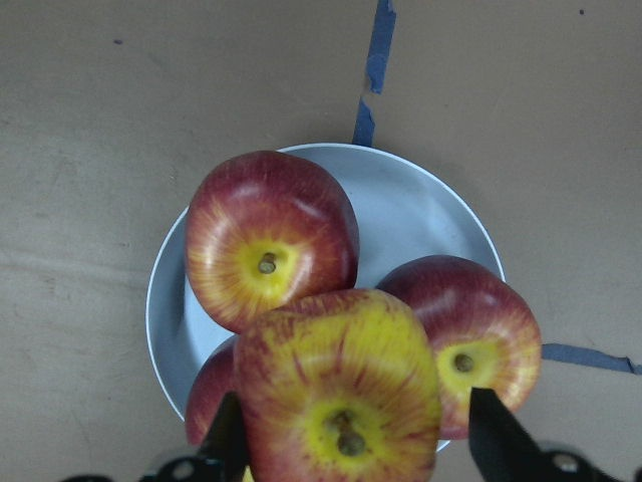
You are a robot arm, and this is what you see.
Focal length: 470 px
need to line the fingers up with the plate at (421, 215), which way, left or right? right
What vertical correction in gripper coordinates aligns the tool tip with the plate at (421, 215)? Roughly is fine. up 62 mm
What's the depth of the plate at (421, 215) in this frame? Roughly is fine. about 238 mm
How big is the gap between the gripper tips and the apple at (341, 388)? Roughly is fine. about 36 mm
